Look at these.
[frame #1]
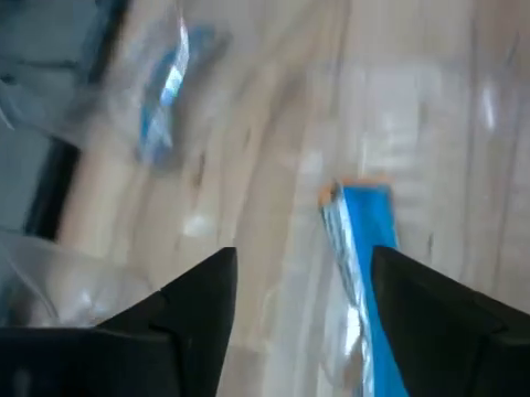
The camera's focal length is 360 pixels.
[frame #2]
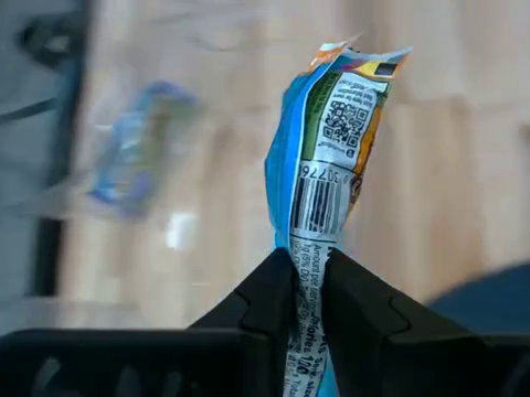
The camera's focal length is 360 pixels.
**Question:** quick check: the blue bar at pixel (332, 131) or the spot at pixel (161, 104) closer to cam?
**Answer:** the blue bar at pixel (332, 131)

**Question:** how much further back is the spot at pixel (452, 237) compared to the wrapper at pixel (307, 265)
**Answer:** approximately 13 centimeters

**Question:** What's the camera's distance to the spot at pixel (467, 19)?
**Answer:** approximately 24 centimeters

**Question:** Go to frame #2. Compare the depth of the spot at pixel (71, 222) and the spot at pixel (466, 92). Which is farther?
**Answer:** the spot at pixel (71, 222)

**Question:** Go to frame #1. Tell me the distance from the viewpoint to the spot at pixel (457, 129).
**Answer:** approximately 19 centimeters

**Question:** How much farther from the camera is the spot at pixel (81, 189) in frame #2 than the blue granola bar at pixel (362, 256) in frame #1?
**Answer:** 21 centimeters

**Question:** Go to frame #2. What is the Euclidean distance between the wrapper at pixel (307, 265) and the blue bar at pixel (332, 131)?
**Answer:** approximately 4 centimeters

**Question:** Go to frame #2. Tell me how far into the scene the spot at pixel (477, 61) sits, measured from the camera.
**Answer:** approximately 23 centimeters

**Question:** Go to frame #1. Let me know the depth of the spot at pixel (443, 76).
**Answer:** approximately 20 centimeters

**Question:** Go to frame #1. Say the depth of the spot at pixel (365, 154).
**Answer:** approximately 21 centimeters

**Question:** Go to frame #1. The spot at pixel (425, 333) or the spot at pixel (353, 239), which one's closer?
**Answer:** the spot at pixel (425, 333)

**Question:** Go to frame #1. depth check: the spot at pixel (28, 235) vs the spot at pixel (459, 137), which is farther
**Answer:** the spot at pixel (28, 235)

